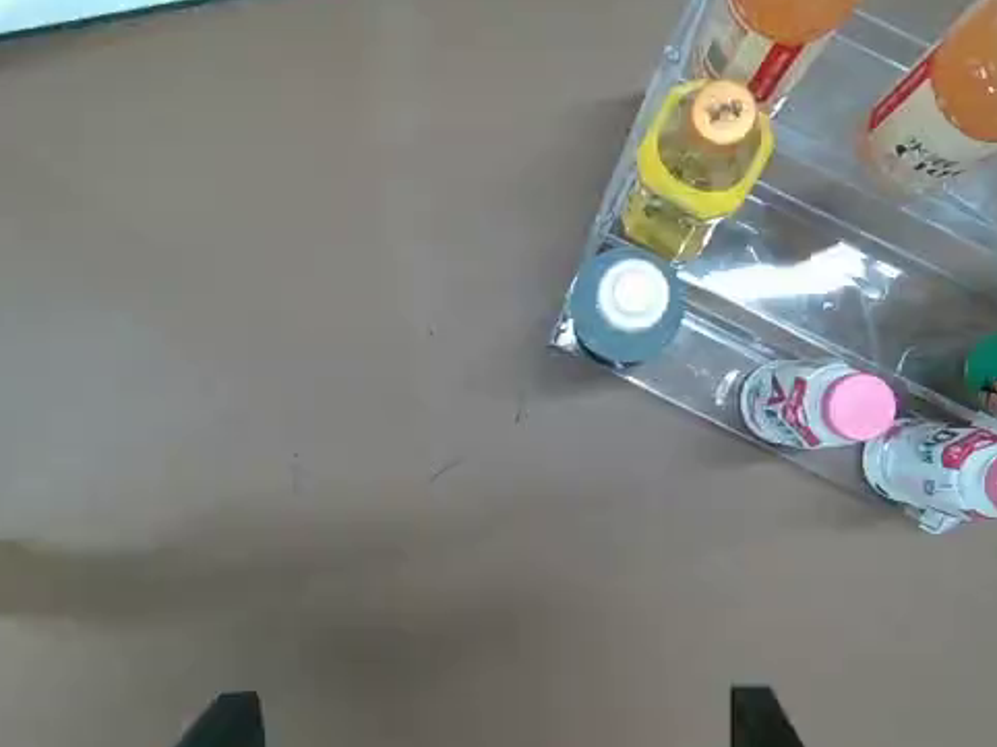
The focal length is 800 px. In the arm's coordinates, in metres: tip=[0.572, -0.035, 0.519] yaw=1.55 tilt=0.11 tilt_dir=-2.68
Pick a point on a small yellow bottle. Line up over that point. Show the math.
Small yellow bottle: pixel (704, 152)
Where the gripper would land: (573, 468)
Gap right in the picture: about 0.068 m
Gap up in the picture: about 0.168 m
Picture right, in the arm's axes = (cos(yaw), sin(yaw)) = (cos(1.55), sin(1.55)) = (0.021, 1.000)
Picture up, in the arm's axes = (-sin(yaw), cos(yaw)) = (-1.000, 0.021)
Move = gap right * picture right + gap up * picture up = 0.068 * (0.021, 1.000) + 0.168 * (-1.000, 0.021) = (-0.167, 0.072) m
Goal = tip + move = (0.572, -0.035) + (-0.167, 0.072) = (0.405, 0.037) m
Length of the move = sqrt((-0.167)^2 + 0.072^2) = 0.182 m
Lined up before the move (within 0.02 m)? 0.182 >= 0.02, so no
